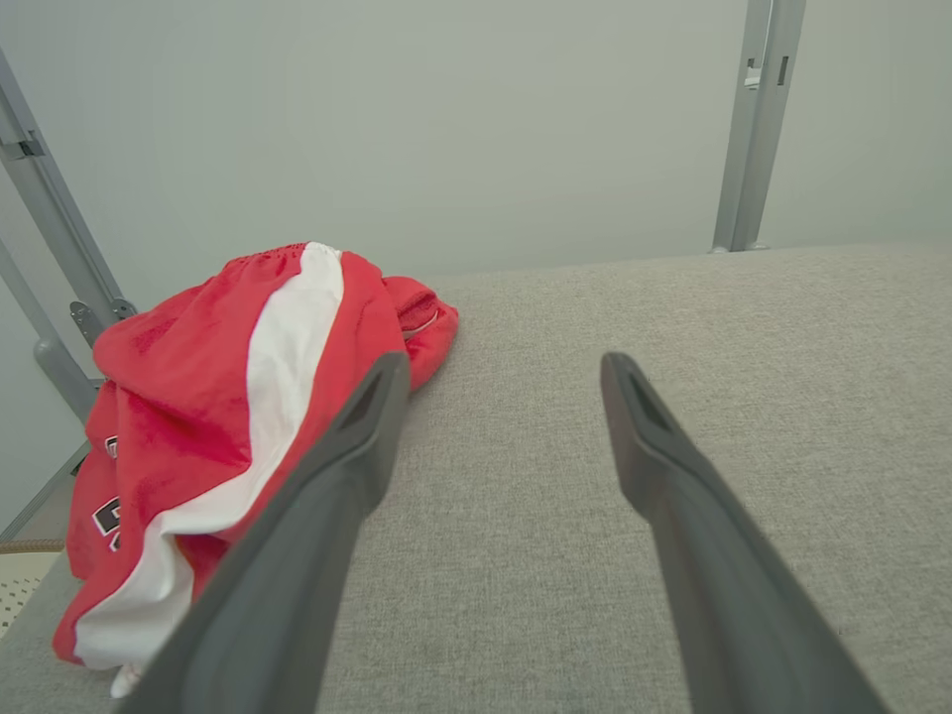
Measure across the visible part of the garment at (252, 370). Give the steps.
Physical size ≈ 20.9 cm
Opposite edges: (70, 559), (361, 257)
Size in pixels = √((361 - 70)² + (559 - 257)²) = 419 px
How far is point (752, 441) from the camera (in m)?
0.240
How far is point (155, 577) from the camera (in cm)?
16.4
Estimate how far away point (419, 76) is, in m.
0.630
